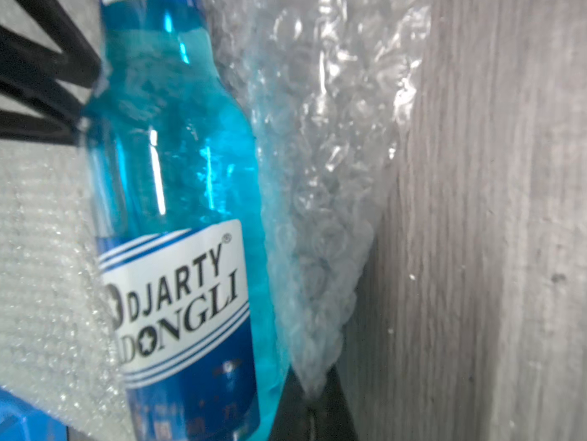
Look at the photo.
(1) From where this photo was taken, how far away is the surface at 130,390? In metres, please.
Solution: 0.09 m
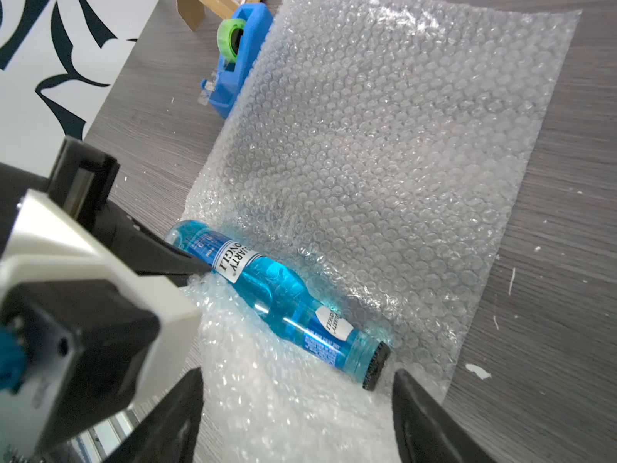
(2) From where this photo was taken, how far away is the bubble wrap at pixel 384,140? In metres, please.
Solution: 0.23 m
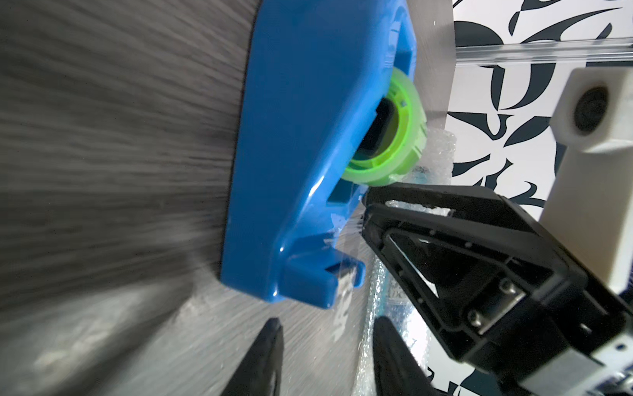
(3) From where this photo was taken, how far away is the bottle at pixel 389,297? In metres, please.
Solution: 0.29 m
